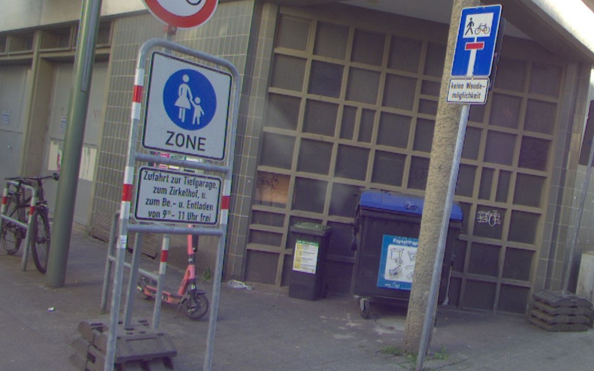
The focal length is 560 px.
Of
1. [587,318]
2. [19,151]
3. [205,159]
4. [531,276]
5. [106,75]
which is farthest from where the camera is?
[19,151]

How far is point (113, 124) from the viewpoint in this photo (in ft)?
33.3

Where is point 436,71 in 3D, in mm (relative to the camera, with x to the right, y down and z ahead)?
(1913, -1521, 7585)

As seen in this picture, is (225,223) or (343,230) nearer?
(225,223)

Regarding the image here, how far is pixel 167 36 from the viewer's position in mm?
9118

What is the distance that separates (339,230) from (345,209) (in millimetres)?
279

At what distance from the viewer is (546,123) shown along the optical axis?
292 inches

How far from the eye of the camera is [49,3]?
12.5 m

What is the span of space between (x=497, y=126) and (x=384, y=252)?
2.56 m

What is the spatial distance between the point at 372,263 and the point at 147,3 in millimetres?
3682

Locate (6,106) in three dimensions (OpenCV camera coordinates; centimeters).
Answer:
(-702, -185, 1549)

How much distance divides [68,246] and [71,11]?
6.59 m

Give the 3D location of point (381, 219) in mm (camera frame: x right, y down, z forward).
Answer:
(971, 380, 6402)

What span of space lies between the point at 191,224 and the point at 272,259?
3.98 meters

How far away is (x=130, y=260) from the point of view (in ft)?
28.6

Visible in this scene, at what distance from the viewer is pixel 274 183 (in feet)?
25.5

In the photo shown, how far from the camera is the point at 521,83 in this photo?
741cm

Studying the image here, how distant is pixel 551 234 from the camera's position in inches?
290

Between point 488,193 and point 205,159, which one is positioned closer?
point 205,159

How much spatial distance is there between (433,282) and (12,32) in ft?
40.9

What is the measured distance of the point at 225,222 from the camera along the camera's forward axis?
3.99 meters

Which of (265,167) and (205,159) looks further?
(265,167)

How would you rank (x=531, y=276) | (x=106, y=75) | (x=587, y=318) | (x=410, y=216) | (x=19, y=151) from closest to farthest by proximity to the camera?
(x=410, y=216)
(x=587, y=318)
(x=531, y=276)
(x=106, y=75)
(x=19, y=151)
